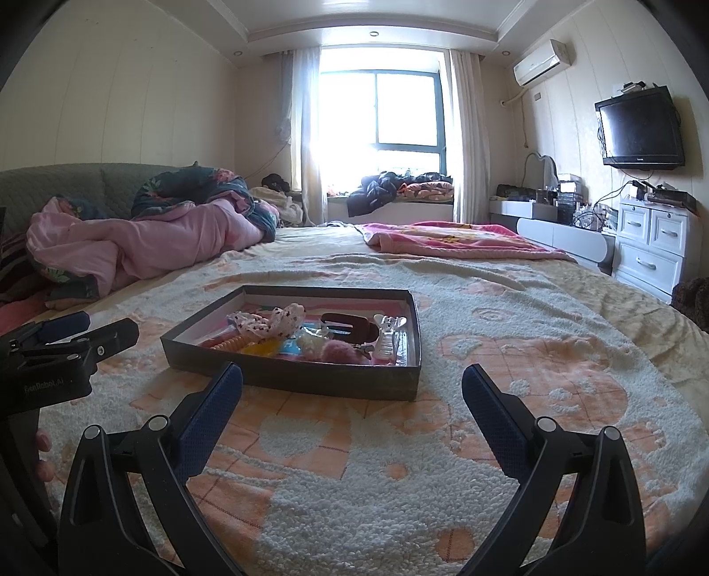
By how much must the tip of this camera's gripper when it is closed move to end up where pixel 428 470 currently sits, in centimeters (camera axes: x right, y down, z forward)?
(5.2, 8.8, 2.4)

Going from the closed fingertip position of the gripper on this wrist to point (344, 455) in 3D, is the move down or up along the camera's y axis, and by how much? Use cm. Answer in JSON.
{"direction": "down", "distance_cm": 8.5}

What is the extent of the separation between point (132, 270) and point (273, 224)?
0.799 m

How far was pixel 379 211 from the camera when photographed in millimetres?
2854

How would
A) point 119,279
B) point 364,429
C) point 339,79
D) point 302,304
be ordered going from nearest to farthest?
point 364,429, point 302,304, point 119,279, point 339,79

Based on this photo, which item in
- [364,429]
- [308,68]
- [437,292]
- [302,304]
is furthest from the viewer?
[308,68]

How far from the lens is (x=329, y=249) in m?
0.992

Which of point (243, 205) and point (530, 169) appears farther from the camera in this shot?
point (530, 169)

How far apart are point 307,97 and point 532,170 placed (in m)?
2.591

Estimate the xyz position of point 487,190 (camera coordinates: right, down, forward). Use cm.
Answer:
(151.7, -112.0, 261.8)

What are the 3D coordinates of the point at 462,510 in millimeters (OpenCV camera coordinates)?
(68, 135, 116)

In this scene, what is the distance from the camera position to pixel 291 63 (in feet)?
7.535

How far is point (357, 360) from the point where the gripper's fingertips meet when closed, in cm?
12.5

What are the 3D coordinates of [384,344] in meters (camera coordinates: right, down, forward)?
(0.037, 0.060, 0.300)

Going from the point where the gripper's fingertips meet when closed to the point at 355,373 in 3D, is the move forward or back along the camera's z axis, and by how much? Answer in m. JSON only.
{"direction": "forward", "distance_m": 0.106}

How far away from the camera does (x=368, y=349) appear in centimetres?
26.0

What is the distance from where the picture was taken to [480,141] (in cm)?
242.0

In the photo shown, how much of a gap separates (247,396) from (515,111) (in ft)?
11.816

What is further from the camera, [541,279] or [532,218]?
[532,218]

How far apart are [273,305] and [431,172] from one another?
3.137 meters

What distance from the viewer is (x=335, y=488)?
14.2cm

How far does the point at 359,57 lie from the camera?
101.00 inches

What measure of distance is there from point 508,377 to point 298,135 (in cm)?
293.7

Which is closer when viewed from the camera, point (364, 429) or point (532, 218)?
point (364, 429)

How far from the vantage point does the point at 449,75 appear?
2316mm

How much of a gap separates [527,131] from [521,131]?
92mm

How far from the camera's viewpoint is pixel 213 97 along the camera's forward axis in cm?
206.6
